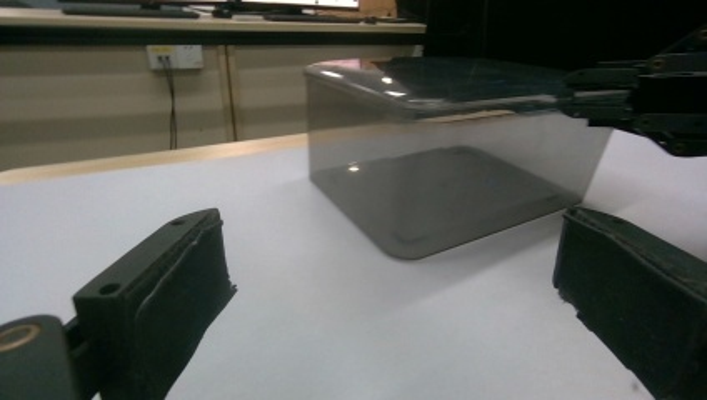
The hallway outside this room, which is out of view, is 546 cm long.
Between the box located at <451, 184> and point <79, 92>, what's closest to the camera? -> The box located at <451, 184>
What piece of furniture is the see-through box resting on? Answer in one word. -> Table
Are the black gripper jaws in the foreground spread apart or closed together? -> Spread apart
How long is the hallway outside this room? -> 546 cm
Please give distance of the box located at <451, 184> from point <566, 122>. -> 0.107 m
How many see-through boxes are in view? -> One
